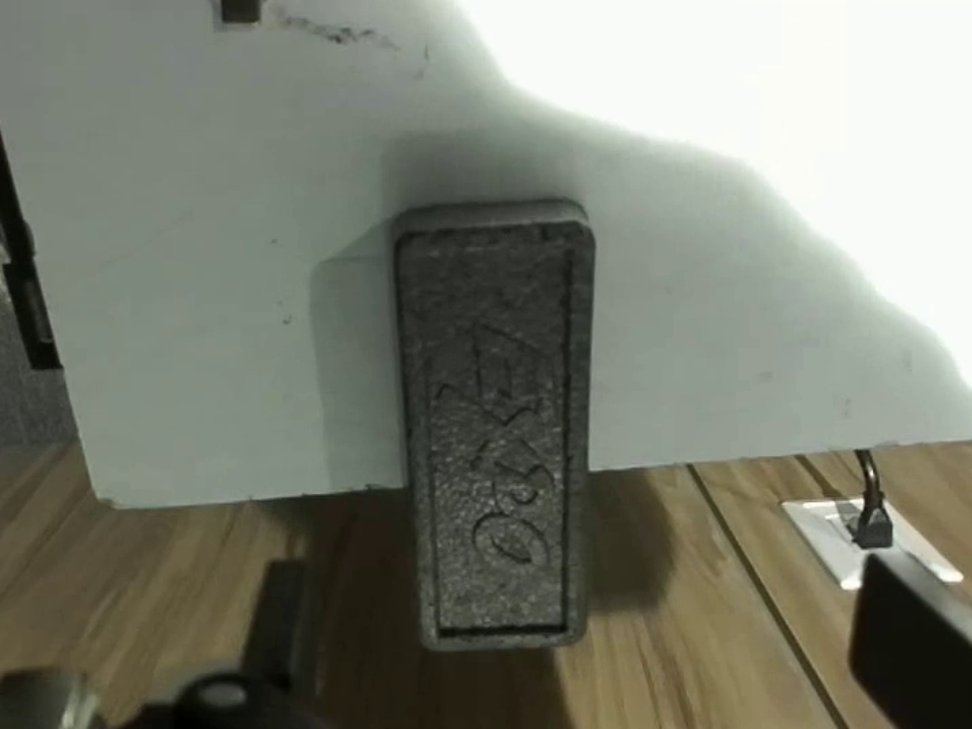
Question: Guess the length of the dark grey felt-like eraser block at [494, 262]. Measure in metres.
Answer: 0.121

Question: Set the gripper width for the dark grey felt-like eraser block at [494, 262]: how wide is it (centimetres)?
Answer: 4.7

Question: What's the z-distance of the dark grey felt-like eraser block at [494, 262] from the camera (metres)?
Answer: 0.245

